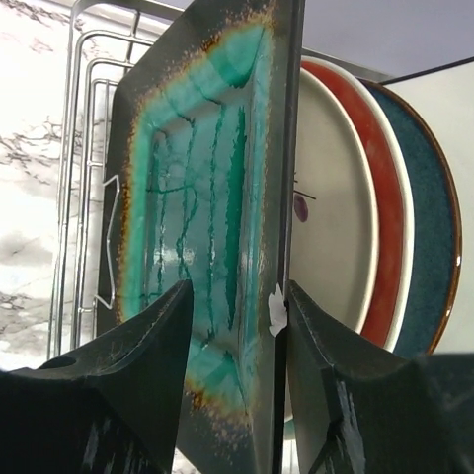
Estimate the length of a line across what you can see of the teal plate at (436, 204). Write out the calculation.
Physical size: about 11.6 cm
Opposite edges: (407, 104), (434, 347)
Size in the image = sqrt((434 - 407)^2 + (347 - 104)^2) = 244 px
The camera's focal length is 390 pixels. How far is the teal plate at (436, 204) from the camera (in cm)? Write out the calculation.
Depth = focal length * physical size / size in the image = 390 * 11.6 / 244 = 18.5 cm
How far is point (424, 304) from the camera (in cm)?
16.9
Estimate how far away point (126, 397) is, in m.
0.072
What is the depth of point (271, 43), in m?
0.137
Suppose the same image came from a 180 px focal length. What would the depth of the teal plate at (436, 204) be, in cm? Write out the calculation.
Depth = focal length * physical size / size in the image = 180 * 11.6 / 244 = 8.6 cm
